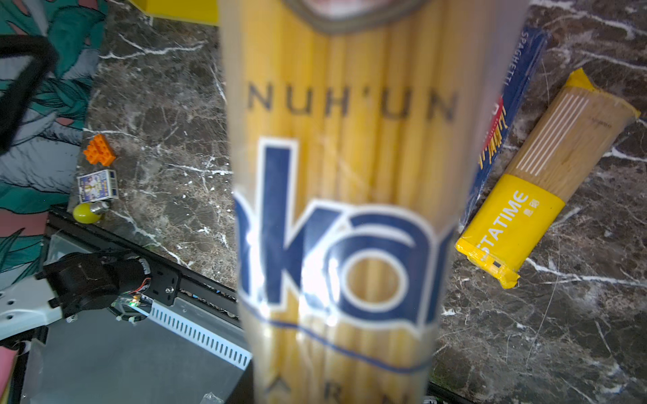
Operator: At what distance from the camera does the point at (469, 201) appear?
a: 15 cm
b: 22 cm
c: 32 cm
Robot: c
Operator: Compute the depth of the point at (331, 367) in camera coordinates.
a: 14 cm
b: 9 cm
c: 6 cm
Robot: c
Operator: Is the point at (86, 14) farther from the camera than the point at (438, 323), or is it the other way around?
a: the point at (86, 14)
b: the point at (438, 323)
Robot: a
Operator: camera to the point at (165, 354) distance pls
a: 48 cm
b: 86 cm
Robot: a
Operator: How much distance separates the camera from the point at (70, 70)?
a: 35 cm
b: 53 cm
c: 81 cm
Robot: b
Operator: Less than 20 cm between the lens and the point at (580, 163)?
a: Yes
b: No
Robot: b
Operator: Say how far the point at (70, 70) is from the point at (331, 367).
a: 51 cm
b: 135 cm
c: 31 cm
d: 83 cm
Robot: d
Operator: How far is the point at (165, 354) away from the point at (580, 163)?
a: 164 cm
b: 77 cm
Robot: b
